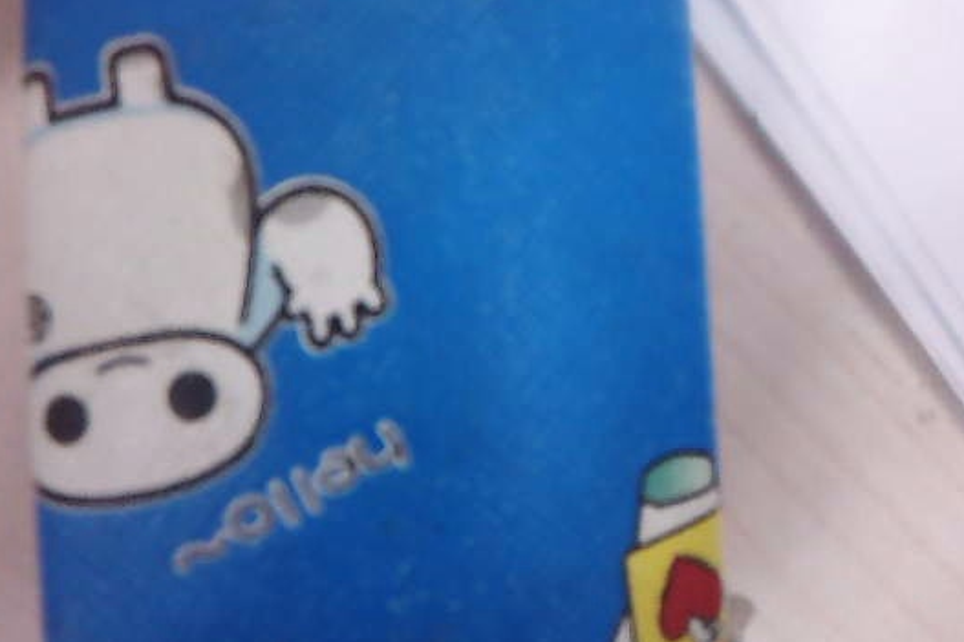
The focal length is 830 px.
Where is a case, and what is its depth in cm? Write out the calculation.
Location: (467, 229)
Opposite edges: (26, 304), (706, 298)
Size in the image = √((706 − 26)² + (304 − 298)²) = 680 px
Real size ≈ 6.1 cm
Distance = focal length × real size ÷ size in the image = 830 × 6.1 ÷ 680 = 7.4 cm
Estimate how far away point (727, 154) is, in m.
0.12
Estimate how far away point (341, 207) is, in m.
0.08
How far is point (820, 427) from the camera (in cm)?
12.3
